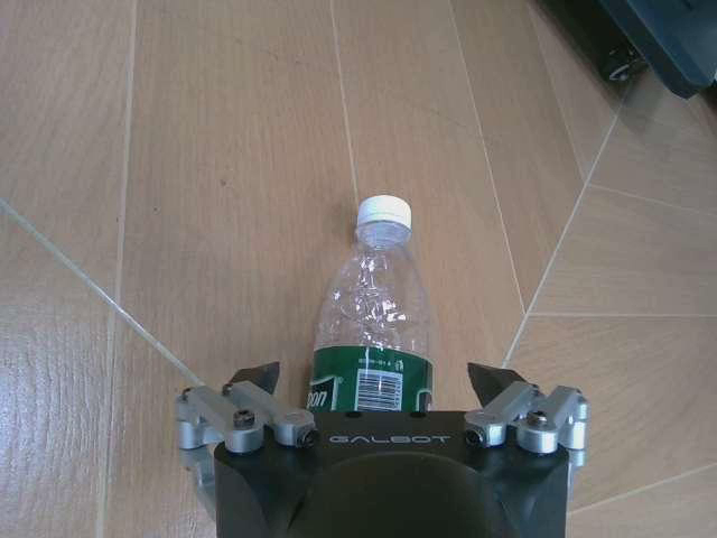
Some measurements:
Estimate the camera's range to the floor at (203,168).
Options: 13.1 cm | 3.6 cm | 25.1 cm | 6.9 cm
Answer: 25.1 cm
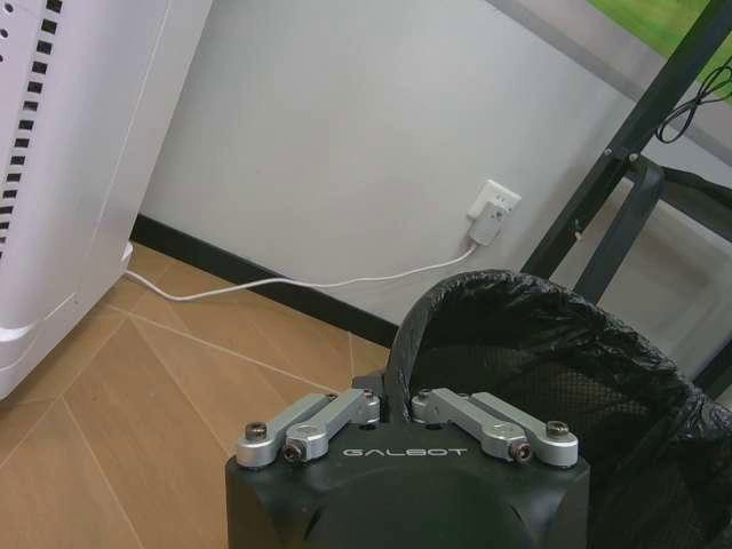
Estimate the camera's range to the surface at (46,340).
Options: 92.2 cm | 355.5 cm | 47.0 cm | 181.0 cm
Answer: 47.0 cm
